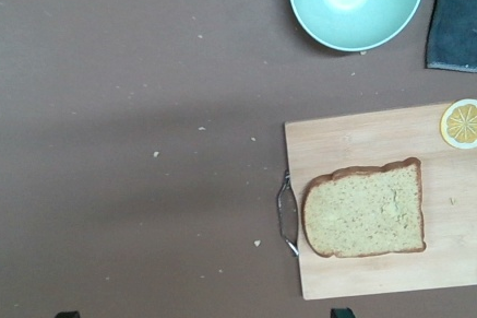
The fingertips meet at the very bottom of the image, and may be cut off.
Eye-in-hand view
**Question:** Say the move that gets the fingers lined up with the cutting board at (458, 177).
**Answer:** 27.9 cm to the right / 0.3 cm up

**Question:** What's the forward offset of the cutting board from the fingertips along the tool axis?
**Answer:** Roughly 33.4 cm

